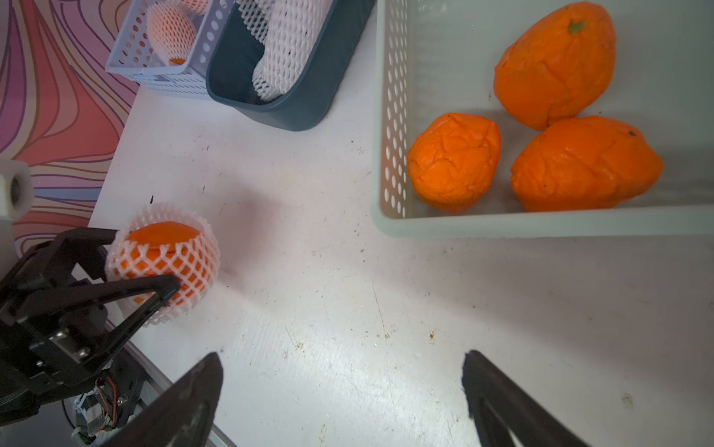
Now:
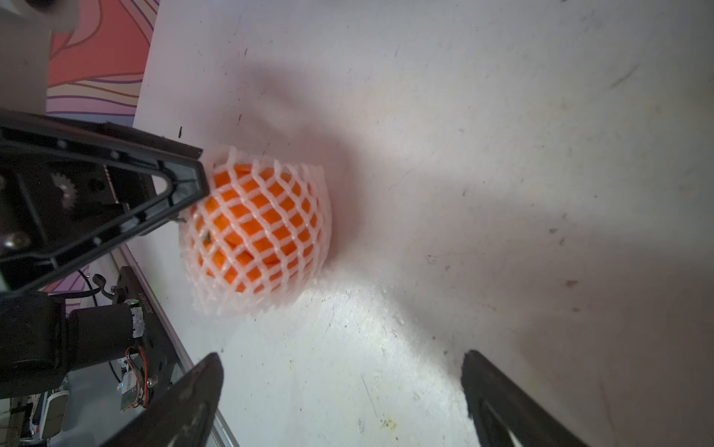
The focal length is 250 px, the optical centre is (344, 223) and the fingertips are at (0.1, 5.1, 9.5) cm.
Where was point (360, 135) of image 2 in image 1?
[279, 196]
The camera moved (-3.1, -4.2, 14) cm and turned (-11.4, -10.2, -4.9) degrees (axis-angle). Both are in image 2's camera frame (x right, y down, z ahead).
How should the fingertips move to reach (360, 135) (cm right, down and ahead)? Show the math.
In image 1: (279, 196)
Lens distortion: small
With the camera's turn undone = (279, 196) rotated by (11.4, 10.2, 4.9) degrees = (328, 142)
Disparity in x = 328 - 360 = -32 px
Pixels from centre = 328 - 344 = -16 px
Depth = (focal length * move right - pixels from centre * move ahead) / disparity = (250 * (-3.1) - (-16) * 14) / (-32) = (-775 - (-224)) / (-32) = -551 / (-32) = 17.2 cm
Right of the camera ~ 1.1 cm
Down from the camera ~ -5.6 cm
Offset = (right, down, depth) - fingertips = (1.1, -5.6, 17.2) - (0.1, 5.1, 9.5) = (1.0, -10.7, 7.7) cm
Between the fingers? no
